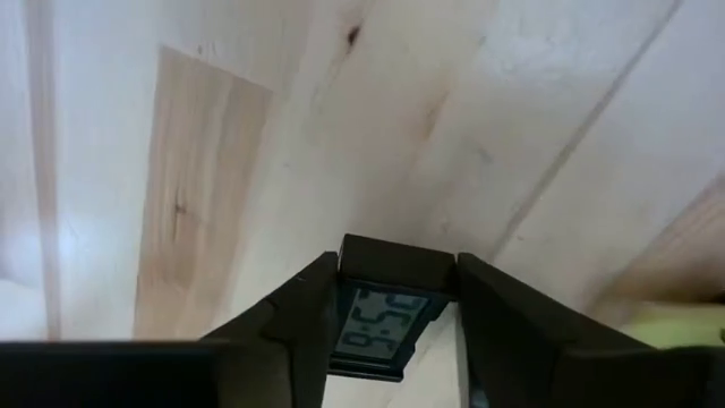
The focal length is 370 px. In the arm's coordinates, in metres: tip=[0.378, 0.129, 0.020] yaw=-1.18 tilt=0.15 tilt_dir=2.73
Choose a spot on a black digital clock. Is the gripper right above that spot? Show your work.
Black digital clock: at (386, 309)
Going straight down, the gripper lands at: (399, 268)
Offset right in the picture ~ -0.003 m
Offset up in the picture ~ -0.010 m
Picture right, in the arm's axes = (cos(yaw), sin(yaw)) = (cos(-1.18), sin(-1.18)) = (0.381, -0.925)
Picture up, in the arm's axes = (-sin(yaw), cos(yaw)) = (0.925, 0.381)
Move = offset right * picture right + offset up * picture up = -0.003 * (0.381, -0.925) + (-0.010) * (0.925, 0.381) = (-0.010, -0.001) m
Goal = tip + move = (0.378, 0.129) + (-0.010, -0.001) = (0.368, 0.128) m
Length of the move = sqrt((-0.010)**2 + (-0.001)**2) = 0.010 m
Lined up (within 0.02 m)? 0.010 < 0.02, so yes
